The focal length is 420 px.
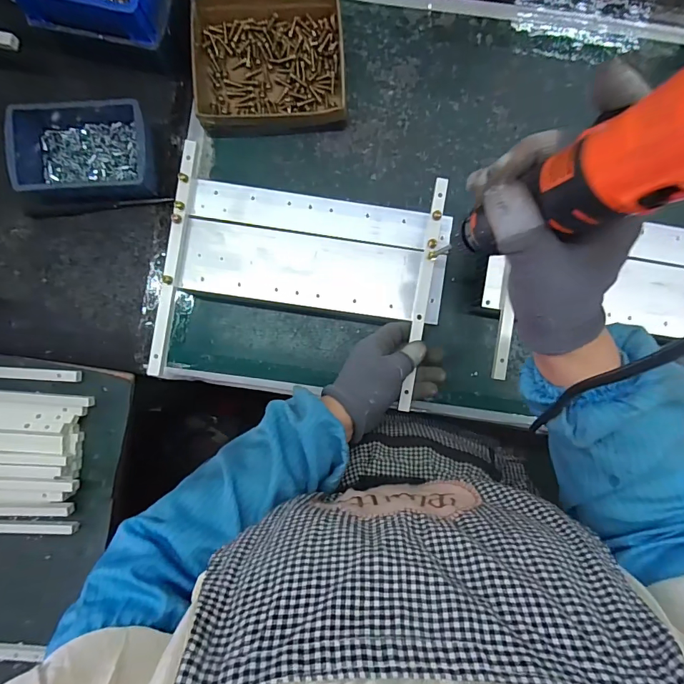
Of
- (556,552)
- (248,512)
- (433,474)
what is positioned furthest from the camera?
(433,474)

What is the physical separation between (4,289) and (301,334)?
366 mm

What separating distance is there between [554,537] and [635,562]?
3.70 inches

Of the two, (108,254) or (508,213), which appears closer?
(508,213)

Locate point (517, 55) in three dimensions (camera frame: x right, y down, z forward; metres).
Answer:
(0.217, -0.353, 0.508)

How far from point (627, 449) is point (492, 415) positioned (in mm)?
223

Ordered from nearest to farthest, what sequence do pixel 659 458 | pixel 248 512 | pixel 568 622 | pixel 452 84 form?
pixel 568 622 < pixel 659 458 < pixel 248 512 < pixel 452 84

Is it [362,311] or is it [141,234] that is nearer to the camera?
[362,311]

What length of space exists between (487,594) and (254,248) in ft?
1.25

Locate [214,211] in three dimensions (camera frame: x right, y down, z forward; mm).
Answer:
(-137, -141, 460)

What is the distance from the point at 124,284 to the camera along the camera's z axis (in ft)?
1.73

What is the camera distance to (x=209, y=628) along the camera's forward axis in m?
0.19

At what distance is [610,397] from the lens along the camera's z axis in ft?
0.85

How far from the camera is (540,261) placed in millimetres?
218

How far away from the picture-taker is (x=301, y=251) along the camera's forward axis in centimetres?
45.8

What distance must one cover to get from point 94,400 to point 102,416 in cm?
2.2

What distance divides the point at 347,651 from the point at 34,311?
538mm

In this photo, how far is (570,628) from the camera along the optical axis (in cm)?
18.2

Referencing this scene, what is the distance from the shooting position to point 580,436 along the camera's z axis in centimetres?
26.5

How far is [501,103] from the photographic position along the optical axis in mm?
506

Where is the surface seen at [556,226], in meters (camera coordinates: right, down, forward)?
(0.109, -0.059, 0.206)

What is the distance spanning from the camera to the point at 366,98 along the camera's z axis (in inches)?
20.21

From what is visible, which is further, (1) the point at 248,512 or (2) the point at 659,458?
(1) the point at 248,512
